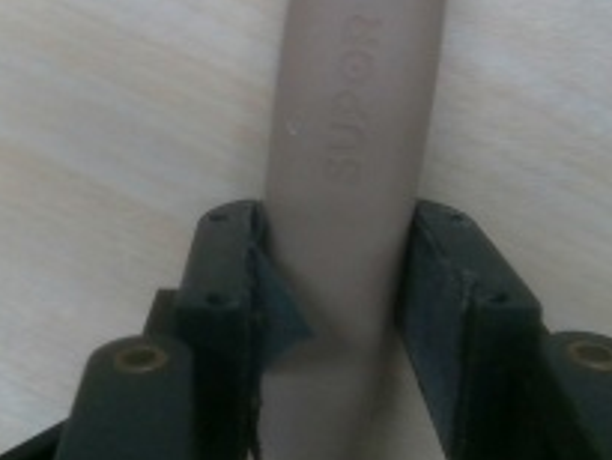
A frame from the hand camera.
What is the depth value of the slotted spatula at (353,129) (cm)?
Its depth is about 8.5cm.

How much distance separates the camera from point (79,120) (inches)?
Roughly 4.7in from the viewpoint.

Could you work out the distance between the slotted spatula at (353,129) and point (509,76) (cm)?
Straight line: 3.8cm.

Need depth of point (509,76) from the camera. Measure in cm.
The camera is 10.8cm from point (509,76).

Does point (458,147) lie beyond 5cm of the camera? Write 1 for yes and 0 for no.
1

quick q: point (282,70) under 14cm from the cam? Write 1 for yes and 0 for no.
1

